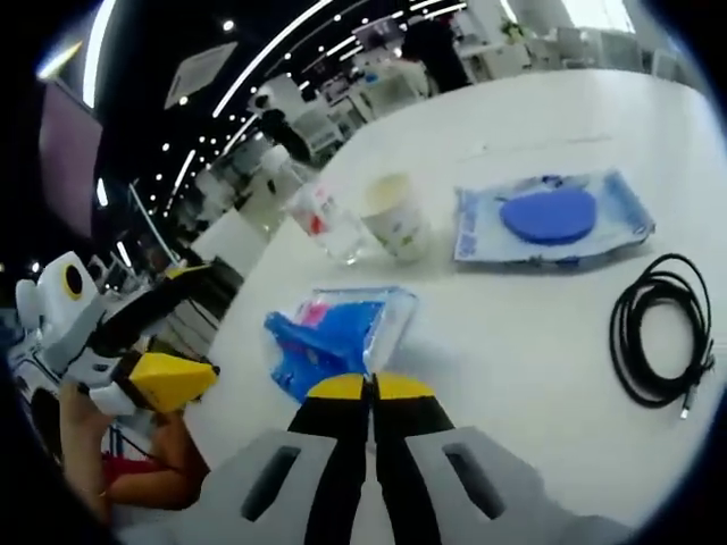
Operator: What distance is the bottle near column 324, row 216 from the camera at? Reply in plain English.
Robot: The range from the camera to the bottle near column 324, row 216 is 26.4 centimeters.
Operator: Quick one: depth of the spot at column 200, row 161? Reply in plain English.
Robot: The estimated depth of the spot at column 200, row 161 from the camera is 375.5 centimeters.
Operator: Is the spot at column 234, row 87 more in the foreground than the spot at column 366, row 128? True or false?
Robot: False.
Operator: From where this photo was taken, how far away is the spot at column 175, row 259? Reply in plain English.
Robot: In camera coordinates, the spot at column 175, row 259 has a depth of 43.0 centimeters.
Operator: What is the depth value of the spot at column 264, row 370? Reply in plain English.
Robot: Measured from the camera, the spot at column 264, row 370 is 27.8 centimeters away.
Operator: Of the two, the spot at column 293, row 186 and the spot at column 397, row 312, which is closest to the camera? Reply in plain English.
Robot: Comparing the spot at column 293, row 186 with the spot at column 397, row 312, the nearer to the camera is the spot at column 397, row 312.
